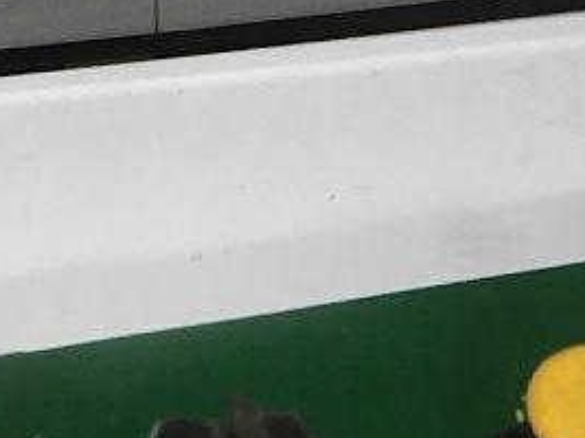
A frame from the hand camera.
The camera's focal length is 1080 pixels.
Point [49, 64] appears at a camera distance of 51.7 cm.
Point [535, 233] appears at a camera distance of 48.3 cm.
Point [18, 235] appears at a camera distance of 46.0 cm.
